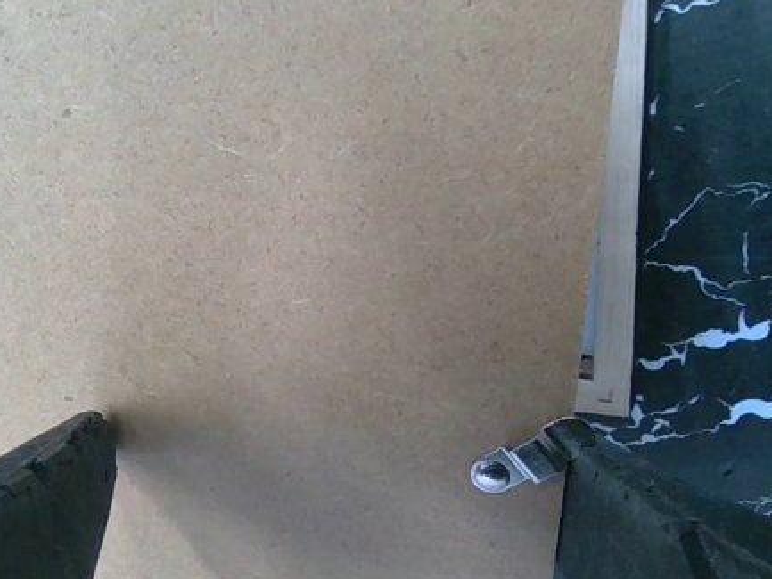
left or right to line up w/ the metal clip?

right

